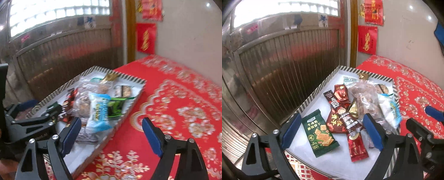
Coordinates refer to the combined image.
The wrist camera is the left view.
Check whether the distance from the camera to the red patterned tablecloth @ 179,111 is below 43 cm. yep
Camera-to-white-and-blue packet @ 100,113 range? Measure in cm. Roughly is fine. about 16 cm
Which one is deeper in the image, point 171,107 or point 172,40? point 172,40
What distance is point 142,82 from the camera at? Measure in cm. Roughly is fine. about 28 cm
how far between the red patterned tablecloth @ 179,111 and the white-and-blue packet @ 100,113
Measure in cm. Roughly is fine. about 23 cm
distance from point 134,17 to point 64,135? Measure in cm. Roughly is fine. about 81 cm
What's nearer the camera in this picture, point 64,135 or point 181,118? point 64,135
